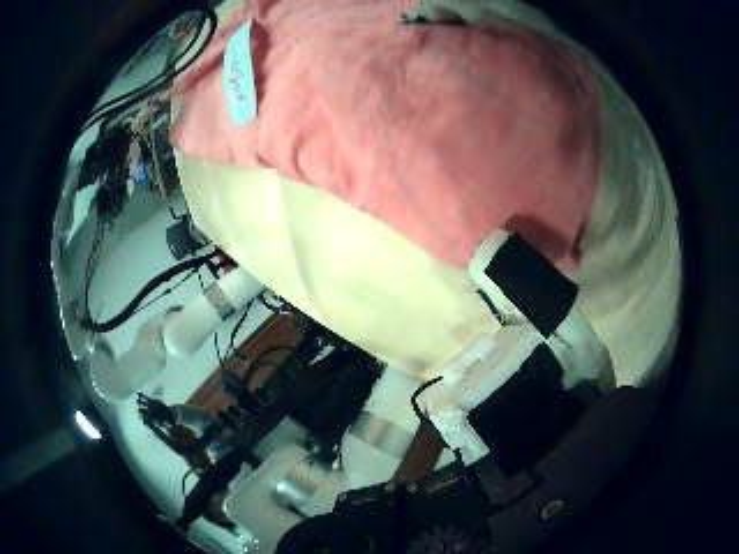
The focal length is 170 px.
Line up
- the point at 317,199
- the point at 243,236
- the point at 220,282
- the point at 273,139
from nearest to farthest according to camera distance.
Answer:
the point at 273,139
the point at 317,199
the point at 243,236
the point at 220,282

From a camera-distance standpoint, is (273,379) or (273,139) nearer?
(273,139)

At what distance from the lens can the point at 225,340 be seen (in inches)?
50.60

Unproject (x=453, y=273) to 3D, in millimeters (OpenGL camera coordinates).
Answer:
(63, -1, -114)

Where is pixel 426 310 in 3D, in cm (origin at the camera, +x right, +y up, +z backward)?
(5.6, -3.4, -14.8)

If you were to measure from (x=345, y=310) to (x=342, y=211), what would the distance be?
13.4cm

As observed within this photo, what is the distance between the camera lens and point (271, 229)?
0.671 ft

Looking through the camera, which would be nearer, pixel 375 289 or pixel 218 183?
pixel 375 289

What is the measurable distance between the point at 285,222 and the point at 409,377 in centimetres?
28.3

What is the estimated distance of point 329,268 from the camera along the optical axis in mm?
187

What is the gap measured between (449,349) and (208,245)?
7.945 feet

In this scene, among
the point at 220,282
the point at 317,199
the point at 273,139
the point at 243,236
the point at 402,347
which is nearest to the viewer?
the point at 273,139

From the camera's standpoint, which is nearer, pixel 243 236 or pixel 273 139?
pixel 273 139

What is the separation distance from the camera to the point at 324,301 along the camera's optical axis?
239mm

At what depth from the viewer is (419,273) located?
130 millimetres

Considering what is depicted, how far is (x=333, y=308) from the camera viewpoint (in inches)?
9.29

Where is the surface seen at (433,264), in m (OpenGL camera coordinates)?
(0.049, 0.006, -0.119)

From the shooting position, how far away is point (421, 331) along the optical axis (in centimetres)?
16.9

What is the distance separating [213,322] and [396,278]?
1.424 feet

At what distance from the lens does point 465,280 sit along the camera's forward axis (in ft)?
0.364

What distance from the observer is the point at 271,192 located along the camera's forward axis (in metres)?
0.163

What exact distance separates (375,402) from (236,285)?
398 millimetres

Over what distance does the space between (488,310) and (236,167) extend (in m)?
0.311
